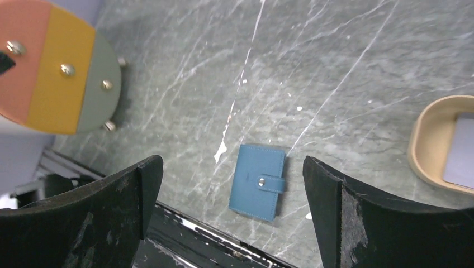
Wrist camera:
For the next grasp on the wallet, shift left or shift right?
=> right
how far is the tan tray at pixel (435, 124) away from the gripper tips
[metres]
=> around 0.281 metres
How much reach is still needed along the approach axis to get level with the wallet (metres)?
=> around 0.096 metres
